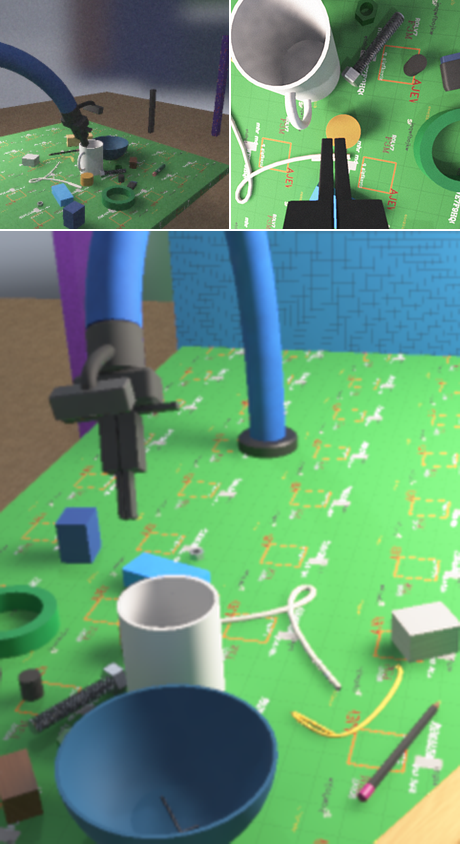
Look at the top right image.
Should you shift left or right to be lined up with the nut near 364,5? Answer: right
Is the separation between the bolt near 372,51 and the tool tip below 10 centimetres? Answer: No.
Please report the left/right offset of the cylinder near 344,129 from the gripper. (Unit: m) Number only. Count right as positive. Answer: 0.015
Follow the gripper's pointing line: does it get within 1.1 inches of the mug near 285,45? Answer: No.
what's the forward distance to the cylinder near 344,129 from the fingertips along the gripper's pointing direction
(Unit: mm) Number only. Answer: 97
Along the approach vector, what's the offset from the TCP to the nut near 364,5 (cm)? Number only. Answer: 20.1
